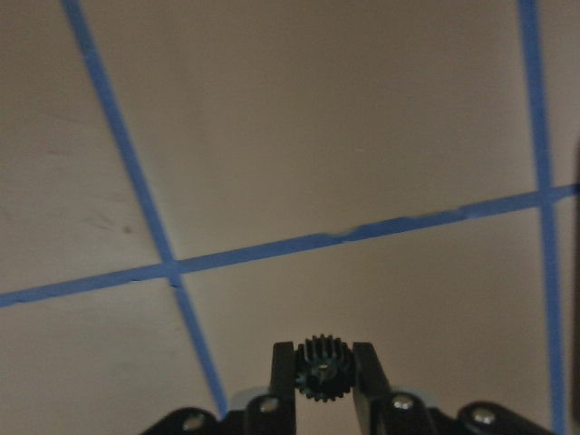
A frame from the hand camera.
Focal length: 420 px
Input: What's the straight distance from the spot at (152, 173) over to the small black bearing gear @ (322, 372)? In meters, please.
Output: 0.18
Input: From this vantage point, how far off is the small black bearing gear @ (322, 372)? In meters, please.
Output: 0.14
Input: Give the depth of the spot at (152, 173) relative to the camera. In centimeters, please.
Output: 26
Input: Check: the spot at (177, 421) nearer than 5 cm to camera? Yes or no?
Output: No
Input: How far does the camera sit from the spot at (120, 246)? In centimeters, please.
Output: 28
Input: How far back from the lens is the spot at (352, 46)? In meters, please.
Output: 0.23
